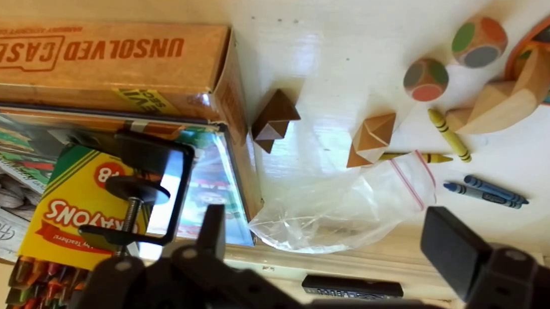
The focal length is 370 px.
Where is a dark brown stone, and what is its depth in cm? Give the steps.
Pixel: (277, 117)
Endpoints: (261, 110), (286, 131)
Apparent size = √((286 - 261)² + (131 - 110)²) = 33 px
Real size ≈ 2.5 cm
Depth = focal length × real size / apparent size = 370 × 2.5 / 33 = 28.0 cm
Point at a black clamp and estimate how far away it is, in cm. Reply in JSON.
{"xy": [180, 193], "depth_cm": 24.3}
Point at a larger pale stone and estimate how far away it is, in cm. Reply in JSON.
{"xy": [506, 99], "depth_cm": 21.8}
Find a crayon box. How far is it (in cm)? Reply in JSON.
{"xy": [75, 213], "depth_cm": 25.5}
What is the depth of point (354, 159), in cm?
32.0
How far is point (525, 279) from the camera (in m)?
0.10
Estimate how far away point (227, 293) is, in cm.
9.0
